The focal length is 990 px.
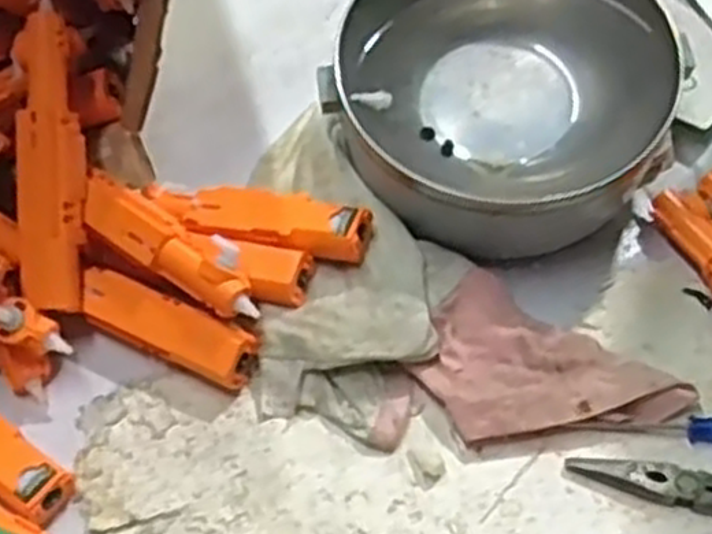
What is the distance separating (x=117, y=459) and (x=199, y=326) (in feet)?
0.203

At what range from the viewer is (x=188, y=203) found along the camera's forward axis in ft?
1.444

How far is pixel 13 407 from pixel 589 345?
23.8 cm

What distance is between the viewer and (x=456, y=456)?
38.8 centimetres

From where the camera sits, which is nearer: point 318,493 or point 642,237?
point 318,493

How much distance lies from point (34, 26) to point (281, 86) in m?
0.140

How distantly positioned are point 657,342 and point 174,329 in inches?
7.90

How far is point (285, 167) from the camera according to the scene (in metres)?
0.459

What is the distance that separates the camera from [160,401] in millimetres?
407

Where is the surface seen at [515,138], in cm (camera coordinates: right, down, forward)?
(7.1, -5.6, 44.0)

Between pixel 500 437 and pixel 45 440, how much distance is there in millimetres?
182

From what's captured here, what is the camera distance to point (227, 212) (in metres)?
0.429

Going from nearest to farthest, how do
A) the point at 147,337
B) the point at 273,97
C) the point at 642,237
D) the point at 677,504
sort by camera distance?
the point at 677,504 < the point at 147,337 < the point at 642,237 < the point at 273,97

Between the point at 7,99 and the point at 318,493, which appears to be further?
the point at 7,99

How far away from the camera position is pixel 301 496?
14.92 inches

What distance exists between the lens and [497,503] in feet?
1.230

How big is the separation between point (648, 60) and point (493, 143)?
0.240ft

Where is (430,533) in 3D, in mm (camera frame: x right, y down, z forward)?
(28, 100, 369)

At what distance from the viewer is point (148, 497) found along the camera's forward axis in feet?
1.248

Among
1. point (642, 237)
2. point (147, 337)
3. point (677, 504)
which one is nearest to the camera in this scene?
point (677, 504)

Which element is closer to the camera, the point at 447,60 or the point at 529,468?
the point at 529,468

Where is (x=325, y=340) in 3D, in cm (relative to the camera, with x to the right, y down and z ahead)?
(-1.2, 3.0, 39.7)

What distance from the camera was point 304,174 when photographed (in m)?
0.450
